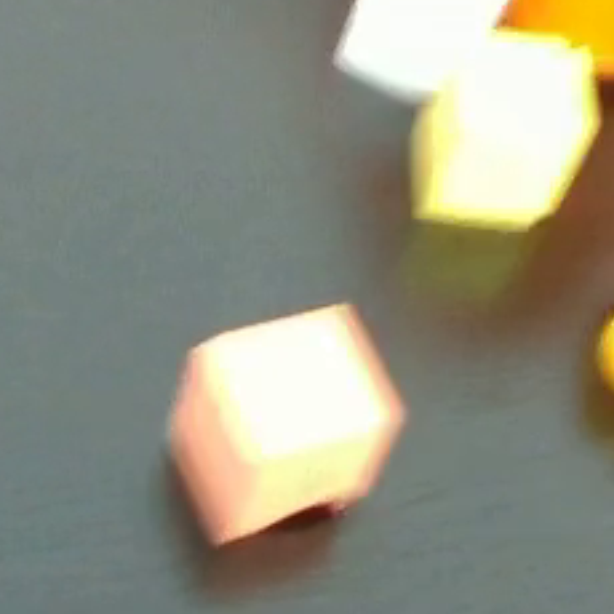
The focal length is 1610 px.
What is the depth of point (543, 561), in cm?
43.2
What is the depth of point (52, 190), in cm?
48.0
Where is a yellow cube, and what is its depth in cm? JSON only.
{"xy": [500, 140], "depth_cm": 47.7}
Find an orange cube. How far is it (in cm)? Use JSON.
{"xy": [286, 415], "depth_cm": 39.6}
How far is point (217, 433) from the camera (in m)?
0.40
